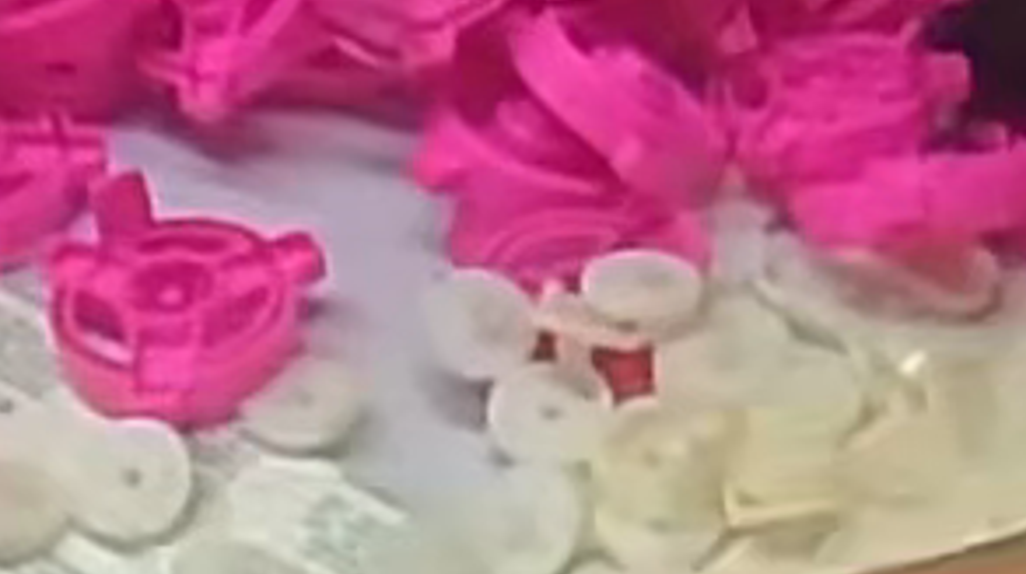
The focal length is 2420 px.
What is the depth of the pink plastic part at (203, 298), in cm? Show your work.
Edge pixels: (45, 263), (297, 353)
Actual size: about 5.3 cm
Size in pixels = sqrt((297 - 45)^2 + (353 - 263)^2) = 268 px
Depth = focal length * actual size / size in pixels = 2420 * 5.3 / 268 = 47.9 cm
